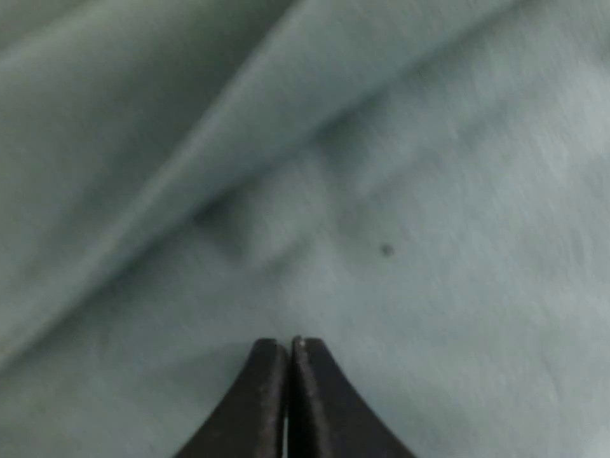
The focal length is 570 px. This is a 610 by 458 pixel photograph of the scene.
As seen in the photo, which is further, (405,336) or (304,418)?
(405,336)

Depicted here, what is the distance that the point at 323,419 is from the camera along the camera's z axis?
0.08 metres

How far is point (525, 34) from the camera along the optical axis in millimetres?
140

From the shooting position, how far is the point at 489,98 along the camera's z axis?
5.44 inches

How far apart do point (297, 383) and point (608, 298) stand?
0.267 feet

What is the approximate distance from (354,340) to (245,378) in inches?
1.52

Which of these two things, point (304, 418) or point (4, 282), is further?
point (4, 282)

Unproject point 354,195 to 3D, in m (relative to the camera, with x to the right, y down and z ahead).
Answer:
(0.011, -0.008, 0.132)

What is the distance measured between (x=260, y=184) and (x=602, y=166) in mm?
80

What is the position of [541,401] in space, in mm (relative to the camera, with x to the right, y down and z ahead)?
(53, 39, 133)

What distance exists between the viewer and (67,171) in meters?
0.12

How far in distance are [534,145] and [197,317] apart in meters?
0.09

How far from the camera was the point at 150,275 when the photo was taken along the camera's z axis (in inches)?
5.01

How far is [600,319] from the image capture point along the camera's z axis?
0.14 m

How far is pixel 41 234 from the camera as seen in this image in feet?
0.41

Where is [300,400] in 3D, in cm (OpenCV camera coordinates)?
(-0.1, 2.9, 9.7)

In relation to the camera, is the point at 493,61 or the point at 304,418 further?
the point at 493,61

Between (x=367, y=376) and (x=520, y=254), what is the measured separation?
0.150 ft

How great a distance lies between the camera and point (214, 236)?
5.06 inches

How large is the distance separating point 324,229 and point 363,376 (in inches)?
1.33

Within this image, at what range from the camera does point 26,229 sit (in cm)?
12.3
